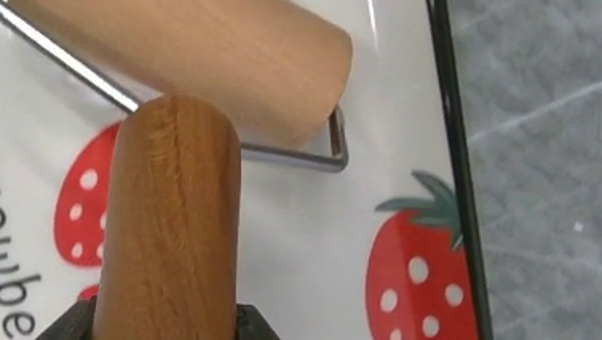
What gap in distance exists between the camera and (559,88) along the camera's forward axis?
0.277 metres

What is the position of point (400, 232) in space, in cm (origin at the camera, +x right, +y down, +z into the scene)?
(3.5, 2.3, 26.0)

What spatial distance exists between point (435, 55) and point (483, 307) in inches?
3.78

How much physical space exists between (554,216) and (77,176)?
0.180m

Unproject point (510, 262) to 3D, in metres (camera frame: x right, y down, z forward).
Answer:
(0.078, 0.036, 0.278)

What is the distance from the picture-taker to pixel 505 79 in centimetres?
27.1

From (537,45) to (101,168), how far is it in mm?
164

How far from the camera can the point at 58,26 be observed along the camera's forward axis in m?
0.192

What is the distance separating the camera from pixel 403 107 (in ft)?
0.841

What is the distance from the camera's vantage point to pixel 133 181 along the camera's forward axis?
12.9 cm

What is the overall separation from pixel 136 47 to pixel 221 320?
3.96 inches

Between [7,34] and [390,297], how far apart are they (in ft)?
0.534

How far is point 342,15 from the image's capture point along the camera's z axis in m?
0.247

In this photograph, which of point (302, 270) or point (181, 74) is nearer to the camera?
point (181, 74)

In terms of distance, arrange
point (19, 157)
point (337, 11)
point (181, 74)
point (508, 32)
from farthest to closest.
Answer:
point (508, 32), point (337, 11), point (19, 157), point (181, 74)

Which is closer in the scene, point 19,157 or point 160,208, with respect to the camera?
point 160,208

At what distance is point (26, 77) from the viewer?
0.713ft

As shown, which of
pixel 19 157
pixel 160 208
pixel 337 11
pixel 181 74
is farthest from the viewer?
pixel 337 11

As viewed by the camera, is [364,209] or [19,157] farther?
[364,209]

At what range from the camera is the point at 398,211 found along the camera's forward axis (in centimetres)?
25.9

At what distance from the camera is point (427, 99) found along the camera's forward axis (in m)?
0.259

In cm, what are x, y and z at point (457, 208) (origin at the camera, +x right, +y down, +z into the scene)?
(5.6, 1.5, 26.7)

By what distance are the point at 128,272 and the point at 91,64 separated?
0.338 feet
